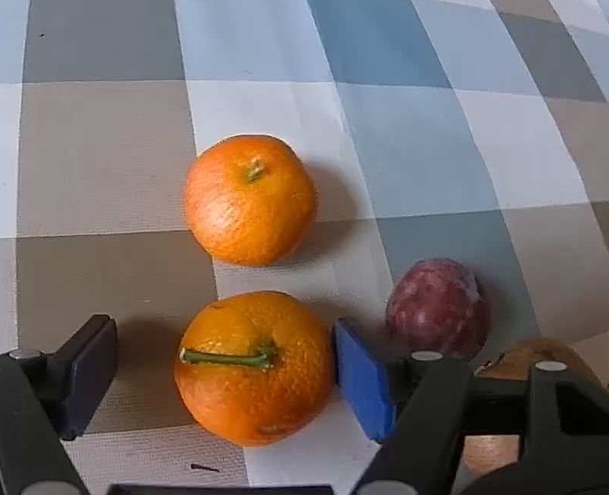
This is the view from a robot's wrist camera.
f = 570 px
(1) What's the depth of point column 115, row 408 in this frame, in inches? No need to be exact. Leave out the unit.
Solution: 6
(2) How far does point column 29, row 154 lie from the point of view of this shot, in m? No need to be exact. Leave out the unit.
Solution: 0.18
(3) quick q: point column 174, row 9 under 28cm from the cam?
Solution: yes
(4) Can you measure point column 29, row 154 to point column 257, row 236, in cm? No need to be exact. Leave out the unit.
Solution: 9
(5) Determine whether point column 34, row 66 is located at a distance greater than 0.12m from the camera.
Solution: yes
